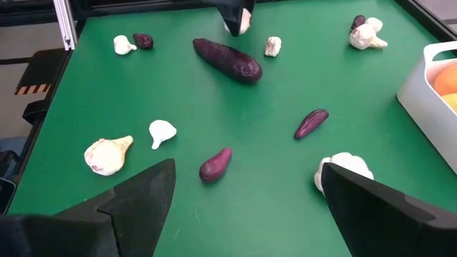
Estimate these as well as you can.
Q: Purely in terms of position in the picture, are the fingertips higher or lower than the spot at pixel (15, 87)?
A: Lower.
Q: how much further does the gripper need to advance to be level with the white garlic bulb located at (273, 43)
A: 13.7 in.
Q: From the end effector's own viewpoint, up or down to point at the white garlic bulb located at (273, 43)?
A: Up.
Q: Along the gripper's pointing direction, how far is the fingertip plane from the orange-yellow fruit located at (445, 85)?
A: 9.6 in.
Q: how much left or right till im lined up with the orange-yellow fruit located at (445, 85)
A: 12.1 in right.
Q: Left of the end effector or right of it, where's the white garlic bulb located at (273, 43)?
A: Right.
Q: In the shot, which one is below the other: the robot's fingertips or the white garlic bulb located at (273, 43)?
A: The robot's fingertips.
